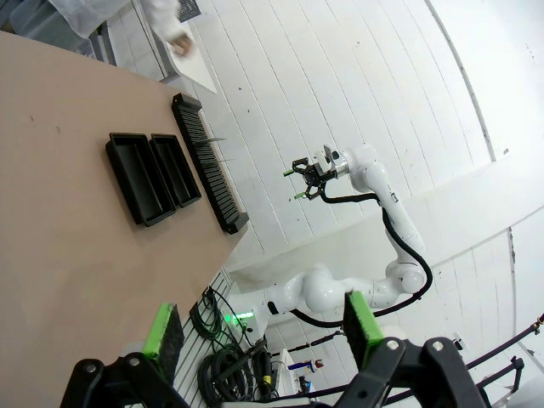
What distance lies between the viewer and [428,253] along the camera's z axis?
6.792ft

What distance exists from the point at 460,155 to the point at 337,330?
1.647m

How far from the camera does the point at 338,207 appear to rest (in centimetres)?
214.5

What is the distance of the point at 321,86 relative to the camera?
6.667 feet

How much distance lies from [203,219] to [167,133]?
0.264 metres

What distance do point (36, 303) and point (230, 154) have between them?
198.7 cm

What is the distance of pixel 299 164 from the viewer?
42.57 inches

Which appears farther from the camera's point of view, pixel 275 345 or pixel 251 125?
pixel 275 345

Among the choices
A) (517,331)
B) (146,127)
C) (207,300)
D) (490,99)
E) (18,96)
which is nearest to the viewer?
(18,96)

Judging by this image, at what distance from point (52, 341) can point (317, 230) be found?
2010 mm

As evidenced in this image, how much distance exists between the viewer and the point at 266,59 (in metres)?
2.036

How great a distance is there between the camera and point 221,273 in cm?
116.1

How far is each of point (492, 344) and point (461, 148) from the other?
1949 mm

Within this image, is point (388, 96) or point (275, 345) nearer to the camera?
point (388, 96)

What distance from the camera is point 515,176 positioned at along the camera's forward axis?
188.4cm

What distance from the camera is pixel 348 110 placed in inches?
80.34

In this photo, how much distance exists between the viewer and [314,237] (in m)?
2.198

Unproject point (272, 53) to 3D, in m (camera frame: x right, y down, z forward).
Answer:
(0.013, -1.105, 2.023)

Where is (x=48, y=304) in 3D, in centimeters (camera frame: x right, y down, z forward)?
(-27.0, 11.8, 29.0)

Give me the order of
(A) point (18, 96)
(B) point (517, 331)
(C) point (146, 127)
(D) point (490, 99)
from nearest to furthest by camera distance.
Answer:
(A) point (18, 96)
(C) point (146, 127)
(D) point (490, 99)
(B) point (517, 331)

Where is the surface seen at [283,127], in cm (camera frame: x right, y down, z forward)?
(9.0, -55.9, 210.6)

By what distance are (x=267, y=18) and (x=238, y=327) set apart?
204.4 cm

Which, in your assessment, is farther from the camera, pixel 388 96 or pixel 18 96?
pixel 388 96
